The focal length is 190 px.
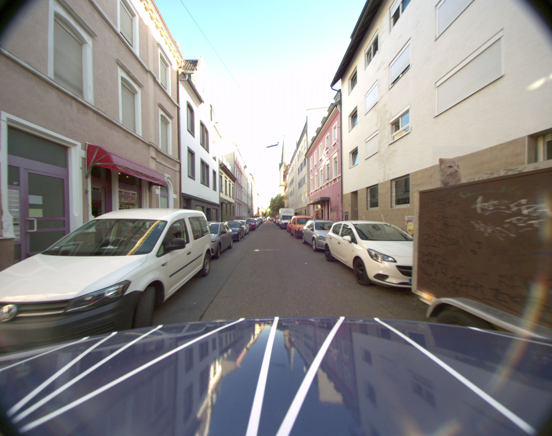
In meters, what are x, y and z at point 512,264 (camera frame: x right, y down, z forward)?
(2.10, 0.40, 1.72)

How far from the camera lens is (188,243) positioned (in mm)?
4232

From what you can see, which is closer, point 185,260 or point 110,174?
point 185,260

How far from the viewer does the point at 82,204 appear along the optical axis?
6025 millimetres

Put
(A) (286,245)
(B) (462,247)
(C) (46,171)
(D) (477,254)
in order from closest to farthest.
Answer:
1. (D) (477,254)
2. (B) (462,247)
3. (C) (46,171)
4. (A) (286,245)

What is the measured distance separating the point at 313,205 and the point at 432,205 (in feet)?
78.8

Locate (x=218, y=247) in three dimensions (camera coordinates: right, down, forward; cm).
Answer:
(-243, 111, 801)

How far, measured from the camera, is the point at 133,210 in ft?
28.6

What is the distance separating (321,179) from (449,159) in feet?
54.0

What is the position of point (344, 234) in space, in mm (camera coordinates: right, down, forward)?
(2060, 435, 5917)

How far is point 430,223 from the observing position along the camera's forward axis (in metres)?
2.55

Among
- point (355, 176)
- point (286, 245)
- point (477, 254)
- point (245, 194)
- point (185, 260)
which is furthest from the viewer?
point (245, 194)

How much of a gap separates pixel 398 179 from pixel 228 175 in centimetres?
2331

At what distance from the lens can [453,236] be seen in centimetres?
223

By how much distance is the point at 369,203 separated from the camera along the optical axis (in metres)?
12.1

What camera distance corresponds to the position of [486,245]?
1.94 metres

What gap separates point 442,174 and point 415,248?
20.3 ft

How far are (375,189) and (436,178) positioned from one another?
441cm

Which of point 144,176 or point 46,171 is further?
point 144,176

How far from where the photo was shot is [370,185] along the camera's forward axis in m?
11.7

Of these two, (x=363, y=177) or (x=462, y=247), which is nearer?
(x=462, y=247)

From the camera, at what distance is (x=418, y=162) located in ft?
26.0

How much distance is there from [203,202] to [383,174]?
13.9 metres
